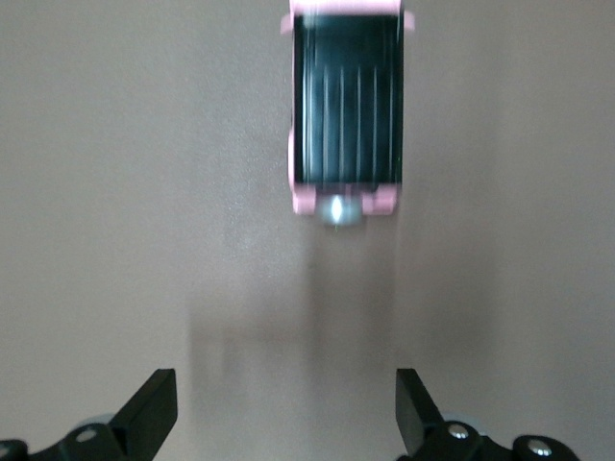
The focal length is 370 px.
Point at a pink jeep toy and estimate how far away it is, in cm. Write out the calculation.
Location: (344, 139)
Opposite edges: (292, 112), (402, 112)
Size in the image = 402 − 292 = 110 px
True size ≈ 4.2 cm
Distance from the camera = focal length × true size / size in the image = 370 × 4.2 / 110 = 14.1 cm
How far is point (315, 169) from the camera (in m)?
0.144
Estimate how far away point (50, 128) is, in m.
0.185
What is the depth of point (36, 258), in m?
0.190
